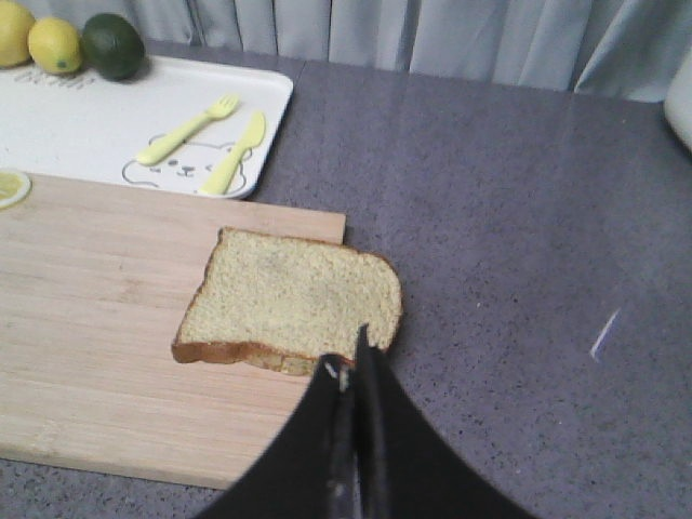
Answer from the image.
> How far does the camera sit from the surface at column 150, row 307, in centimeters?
37.3 cm
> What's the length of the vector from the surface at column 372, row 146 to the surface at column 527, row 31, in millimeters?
277 mm
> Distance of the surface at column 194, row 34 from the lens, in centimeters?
72.8 cm
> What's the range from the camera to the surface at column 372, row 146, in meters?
0.582 m
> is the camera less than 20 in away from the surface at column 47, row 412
Yes
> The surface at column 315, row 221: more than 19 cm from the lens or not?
Yes
